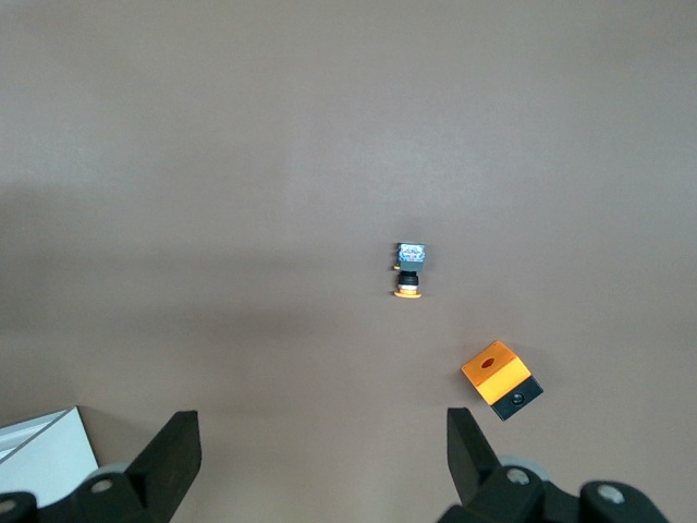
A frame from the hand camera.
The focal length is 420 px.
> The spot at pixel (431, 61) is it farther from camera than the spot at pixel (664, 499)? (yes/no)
no
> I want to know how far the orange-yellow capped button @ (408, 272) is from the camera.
~23.7 inches
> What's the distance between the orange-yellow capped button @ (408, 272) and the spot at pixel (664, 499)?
~22.6 inches
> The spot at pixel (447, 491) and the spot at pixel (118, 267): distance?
~24.3 inches
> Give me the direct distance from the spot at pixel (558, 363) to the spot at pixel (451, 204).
~11.8 inches
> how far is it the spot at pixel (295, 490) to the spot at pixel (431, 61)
~26.7 inches
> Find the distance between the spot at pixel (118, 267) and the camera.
~24.0 inches
